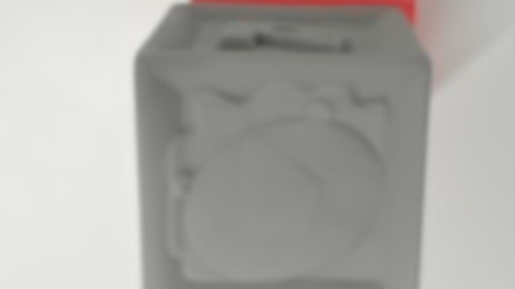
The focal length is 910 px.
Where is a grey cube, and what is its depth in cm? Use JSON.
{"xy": [282, 117], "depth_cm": 16.8}
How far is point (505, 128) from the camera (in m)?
0.280
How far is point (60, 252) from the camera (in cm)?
29.3
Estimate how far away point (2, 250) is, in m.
0.293
